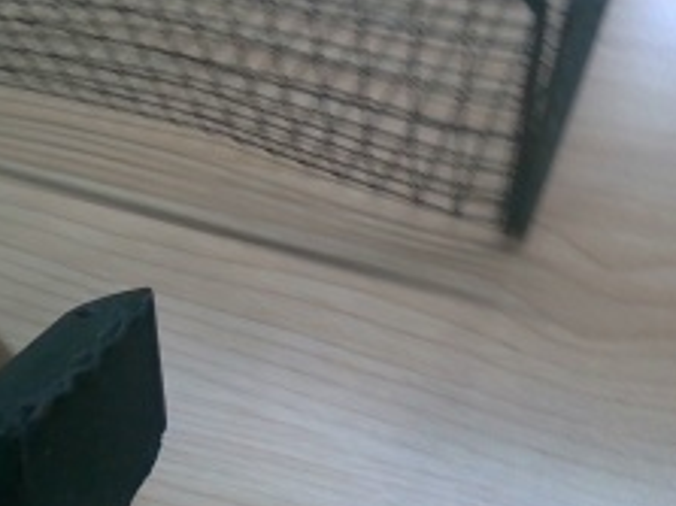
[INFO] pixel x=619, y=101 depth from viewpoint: 22.6cm
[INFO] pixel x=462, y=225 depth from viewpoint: 19.9cm
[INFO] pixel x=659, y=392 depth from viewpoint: 15.8cm
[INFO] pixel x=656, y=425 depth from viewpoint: 15.3cm
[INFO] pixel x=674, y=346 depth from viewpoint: 16.5cm
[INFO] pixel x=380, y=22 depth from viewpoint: 26.8cm
